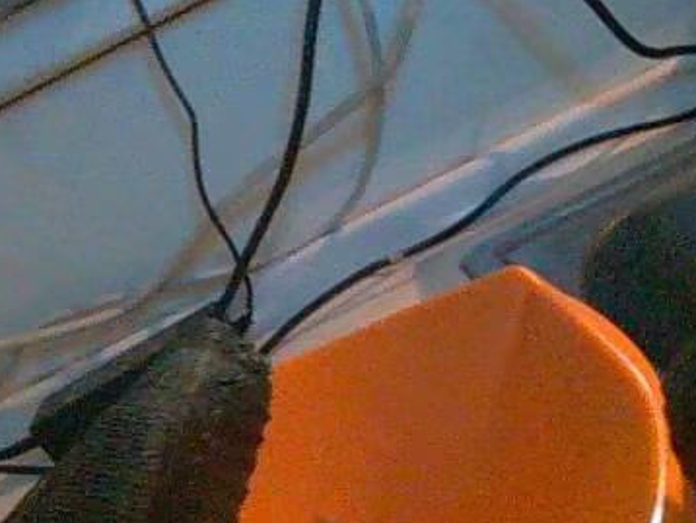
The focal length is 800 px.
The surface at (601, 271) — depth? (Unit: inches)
16.0 inches
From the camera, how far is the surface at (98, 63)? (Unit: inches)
18.7 inches
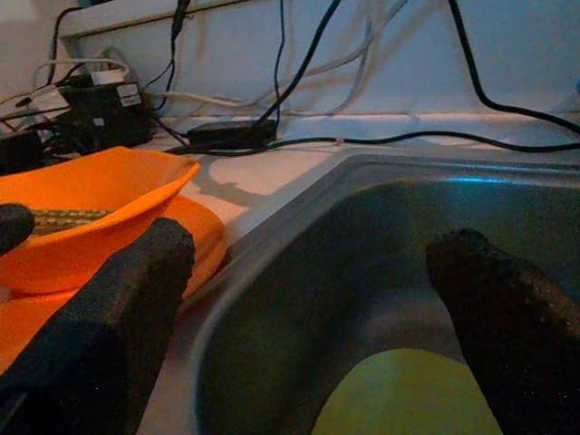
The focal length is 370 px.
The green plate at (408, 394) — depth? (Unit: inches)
12.1 inches
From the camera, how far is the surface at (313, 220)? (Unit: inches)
12.2 inches
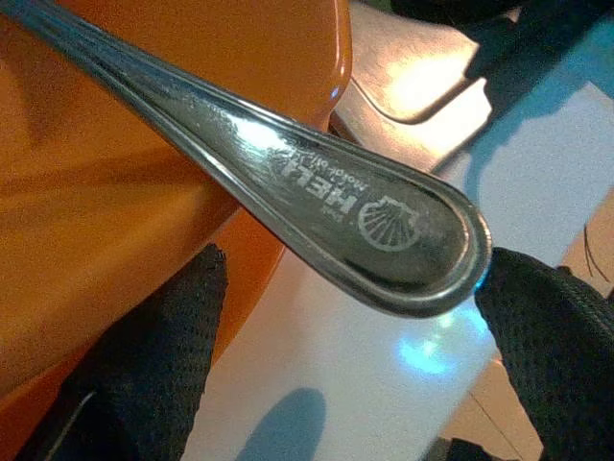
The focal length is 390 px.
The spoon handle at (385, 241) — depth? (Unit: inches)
2.6 inches
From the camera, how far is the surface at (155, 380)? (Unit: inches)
2.5 inches
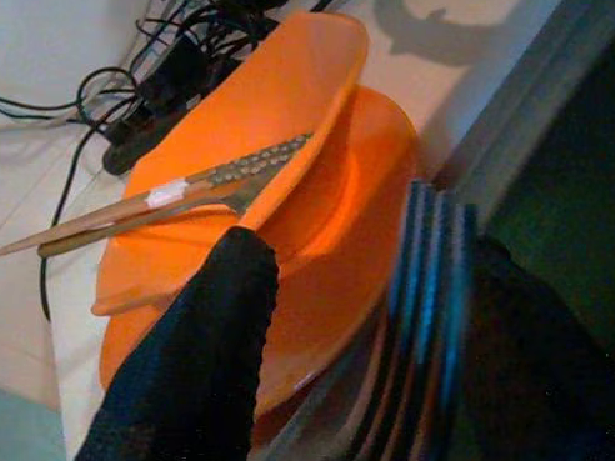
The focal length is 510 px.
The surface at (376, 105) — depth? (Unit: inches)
10.7 inches
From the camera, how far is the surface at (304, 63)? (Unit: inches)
11.2 inches
